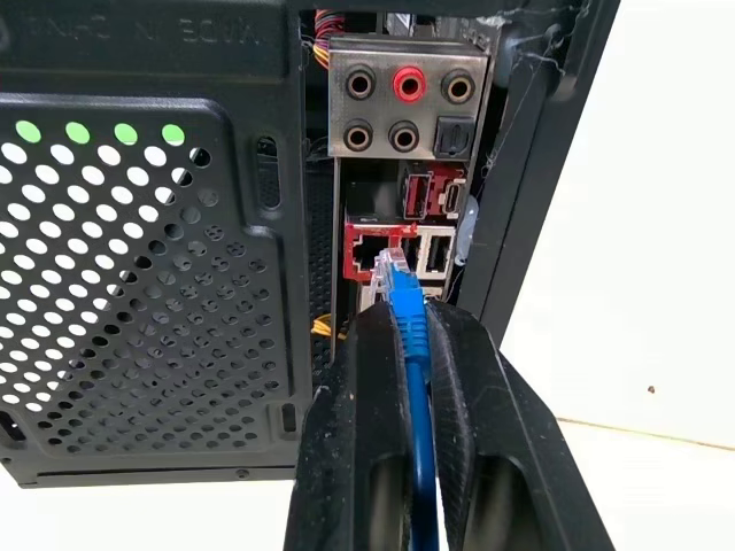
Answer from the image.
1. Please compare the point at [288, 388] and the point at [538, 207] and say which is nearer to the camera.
point at [538, 207]
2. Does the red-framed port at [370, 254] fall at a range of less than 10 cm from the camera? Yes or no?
no
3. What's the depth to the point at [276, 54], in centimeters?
9.8
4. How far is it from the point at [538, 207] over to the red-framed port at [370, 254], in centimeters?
4.9
